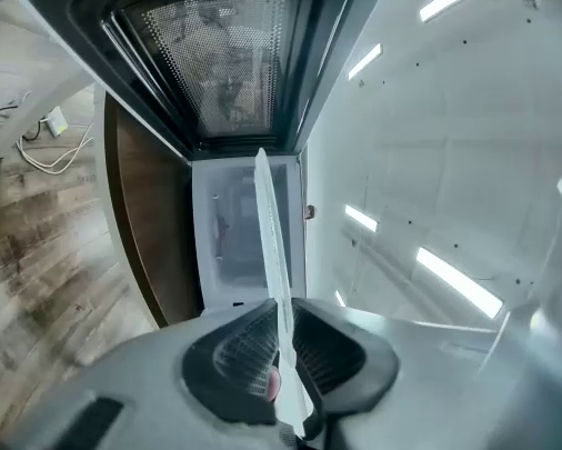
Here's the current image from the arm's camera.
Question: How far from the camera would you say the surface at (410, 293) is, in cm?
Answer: Its depth is about 290.1 centimetres.

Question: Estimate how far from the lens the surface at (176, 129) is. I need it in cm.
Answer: Roughly 20.9 centimetres.

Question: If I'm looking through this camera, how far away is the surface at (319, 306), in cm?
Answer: Its depth is about 9.5 centimetres.

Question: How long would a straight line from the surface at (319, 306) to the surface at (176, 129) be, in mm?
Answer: Around 291 millimetres, point to point.

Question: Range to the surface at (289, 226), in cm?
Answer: It's 35.6 centimetres away.

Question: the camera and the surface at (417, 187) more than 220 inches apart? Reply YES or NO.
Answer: NO

